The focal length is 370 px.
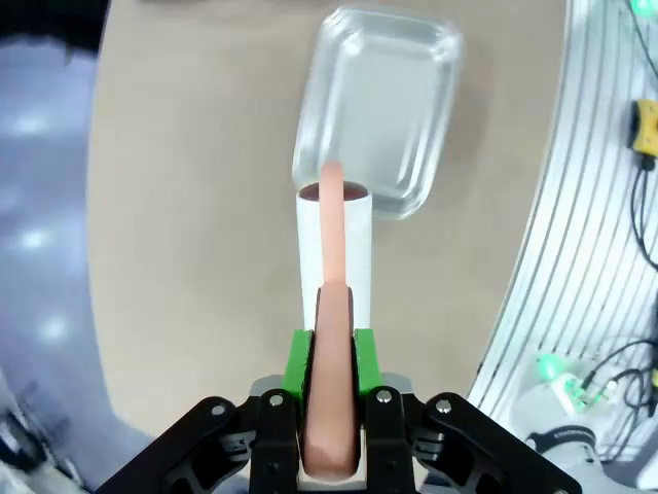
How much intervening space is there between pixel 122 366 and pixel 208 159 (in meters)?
0.406

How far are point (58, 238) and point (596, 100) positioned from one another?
2.261 metres

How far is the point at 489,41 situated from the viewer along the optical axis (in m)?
0.318

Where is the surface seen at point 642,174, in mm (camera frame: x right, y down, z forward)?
(490, -122, 425)

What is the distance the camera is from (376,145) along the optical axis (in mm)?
377

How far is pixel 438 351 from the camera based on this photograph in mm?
428

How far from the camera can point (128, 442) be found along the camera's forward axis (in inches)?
81.42

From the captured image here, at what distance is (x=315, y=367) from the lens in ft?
0.412

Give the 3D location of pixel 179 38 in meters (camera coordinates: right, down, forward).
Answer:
(-0.186, -0.268, 0.389)

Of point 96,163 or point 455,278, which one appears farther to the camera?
point 96,163

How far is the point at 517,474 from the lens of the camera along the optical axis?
71 mm

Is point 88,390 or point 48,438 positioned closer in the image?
point 88,390

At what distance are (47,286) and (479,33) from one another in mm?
2445

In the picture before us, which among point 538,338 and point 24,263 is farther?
point 24,263

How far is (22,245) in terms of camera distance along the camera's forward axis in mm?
1797

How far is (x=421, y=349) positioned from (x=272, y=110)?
327 millimetres

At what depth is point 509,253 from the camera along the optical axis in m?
0.378

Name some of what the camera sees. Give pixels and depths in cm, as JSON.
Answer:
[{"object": "pan", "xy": [376, 103], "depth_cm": 36.4}, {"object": "roller", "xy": [307, 243], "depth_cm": 20.4}]
